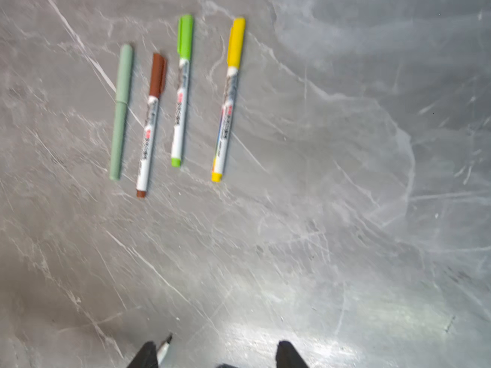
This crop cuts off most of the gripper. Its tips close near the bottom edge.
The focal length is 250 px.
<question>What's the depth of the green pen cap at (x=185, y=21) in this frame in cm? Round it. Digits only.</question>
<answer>25</answer>
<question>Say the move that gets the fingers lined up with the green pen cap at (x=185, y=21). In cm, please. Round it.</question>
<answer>3 to the left; 13 up</answer>
